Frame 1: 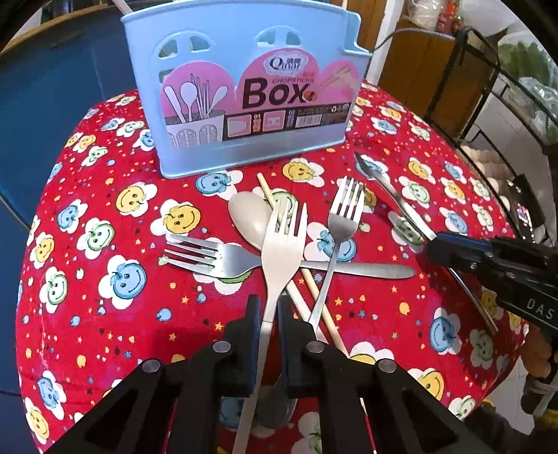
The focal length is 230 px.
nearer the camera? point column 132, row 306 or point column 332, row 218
point column 132, row 306

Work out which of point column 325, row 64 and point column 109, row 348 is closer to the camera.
point column 109, row 348

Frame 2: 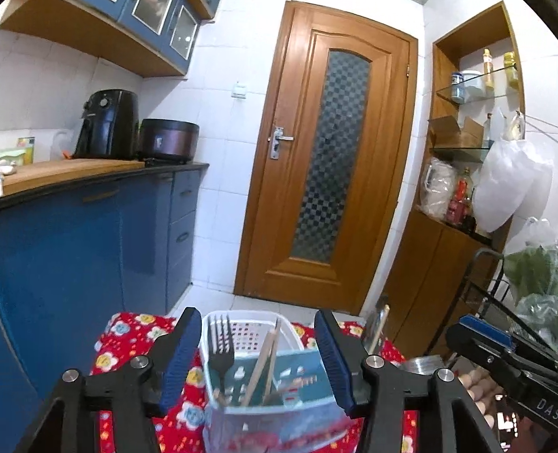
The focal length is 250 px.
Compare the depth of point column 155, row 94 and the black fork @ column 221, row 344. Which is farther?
point column 155, row 94

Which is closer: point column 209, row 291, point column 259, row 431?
point column 259, row 431

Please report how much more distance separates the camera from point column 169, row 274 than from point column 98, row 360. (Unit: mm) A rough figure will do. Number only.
894

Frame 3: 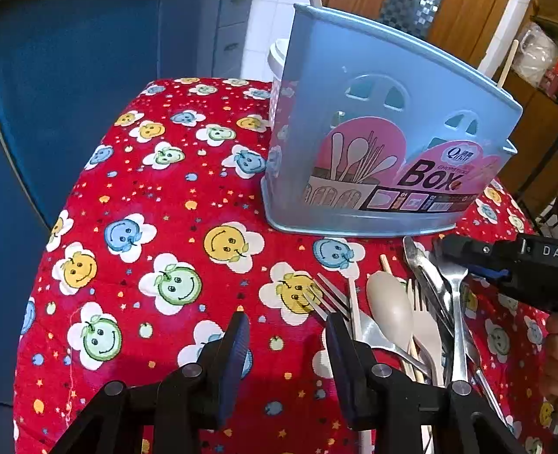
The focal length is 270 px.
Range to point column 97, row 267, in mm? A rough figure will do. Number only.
147

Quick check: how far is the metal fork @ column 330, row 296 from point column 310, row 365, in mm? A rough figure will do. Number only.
46

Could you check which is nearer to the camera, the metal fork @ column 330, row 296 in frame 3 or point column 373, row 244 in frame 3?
metal fork @ column 330, row 296 in frame 3

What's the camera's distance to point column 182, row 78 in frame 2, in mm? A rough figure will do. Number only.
1242

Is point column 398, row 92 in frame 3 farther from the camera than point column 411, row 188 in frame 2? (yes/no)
No.

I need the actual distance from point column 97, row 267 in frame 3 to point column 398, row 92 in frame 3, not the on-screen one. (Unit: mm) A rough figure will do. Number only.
201

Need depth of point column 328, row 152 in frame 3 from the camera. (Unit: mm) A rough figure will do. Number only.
137

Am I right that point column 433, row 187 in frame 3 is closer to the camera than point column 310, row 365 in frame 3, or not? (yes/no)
No.

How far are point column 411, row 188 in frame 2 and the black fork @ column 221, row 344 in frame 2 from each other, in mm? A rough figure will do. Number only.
1453

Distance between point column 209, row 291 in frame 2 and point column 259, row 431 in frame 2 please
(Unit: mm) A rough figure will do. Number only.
1483

